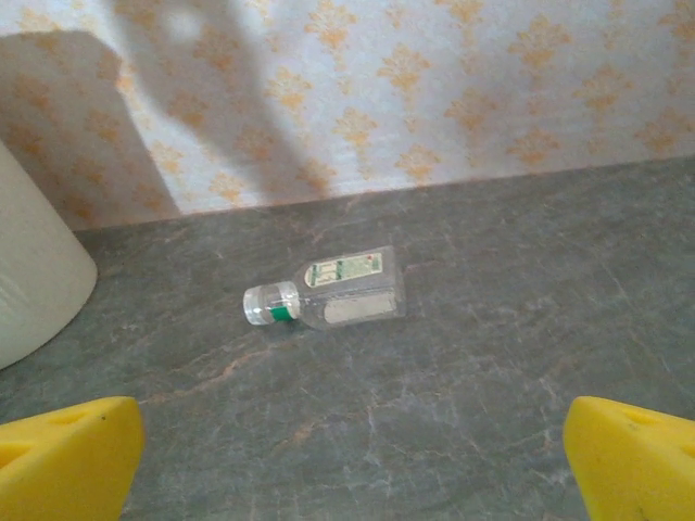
Measured in 3D, the distance from point (121, 214) to point (312, 284) is four hundred sixty-seven millimetres.
Of point (123, 497) and point (325, 319), the camera is closer to point (123, 497).
The distance between the lens and point (429, 290) is four hundred forty-five millimetres.
